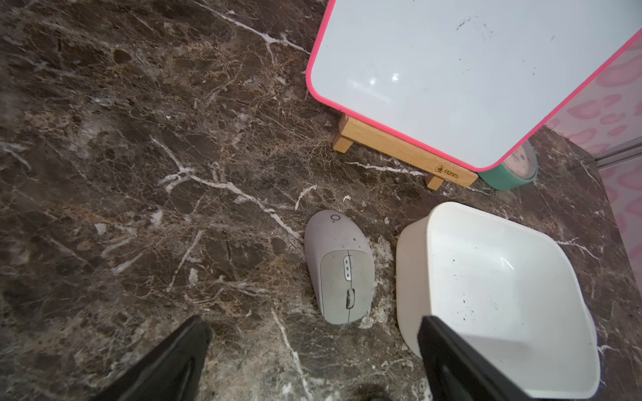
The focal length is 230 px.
(1) I need the width of the grey mouse at 339,261.
(a) 6 cm (b) 10 cm
Solution: a
